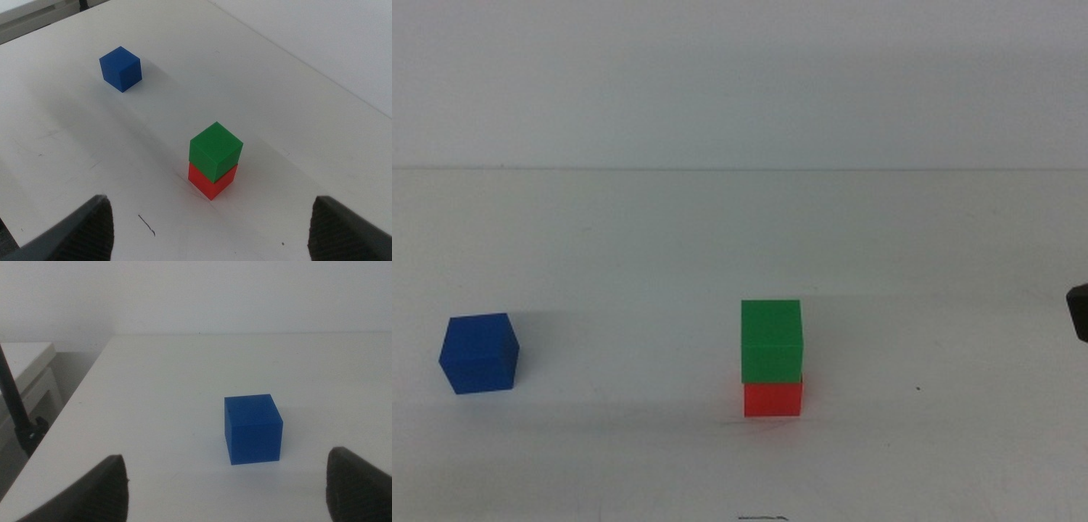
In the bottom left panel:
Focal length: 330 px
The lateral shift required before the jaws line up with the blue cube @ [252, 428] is 3 centimetres to the right.
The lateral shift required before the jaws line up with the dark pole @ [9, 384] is 28 centimetres to the left.
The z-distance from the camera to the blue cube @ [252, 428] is 31 centimetres.
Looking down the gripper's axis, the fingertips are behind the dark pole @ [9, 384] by 31 centimetres.
